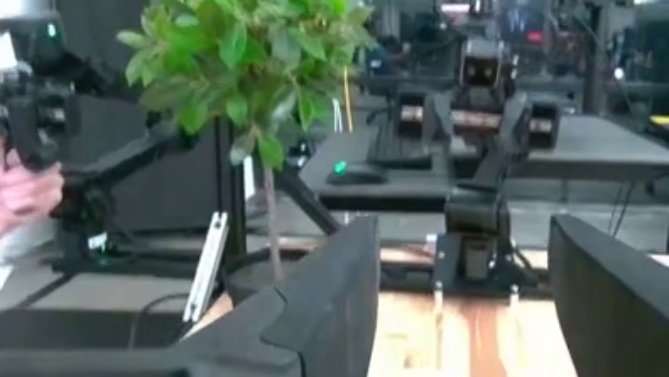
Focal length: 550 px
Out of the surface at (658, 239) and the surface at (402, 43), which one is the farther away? The more distant is the surface at (402, 43).
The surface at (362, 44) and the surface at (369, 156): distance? Straight line: 0.69 m.
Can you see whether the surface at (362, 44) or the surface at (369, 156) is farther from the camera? The surface at (369, 156) is further away.
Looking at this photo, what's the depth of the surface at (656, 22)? Close to 3.27 m.
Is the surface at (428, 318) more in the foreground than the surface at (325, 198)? yes
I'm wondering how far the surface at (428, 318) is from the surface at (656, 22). Somewhere around 3.47 m.
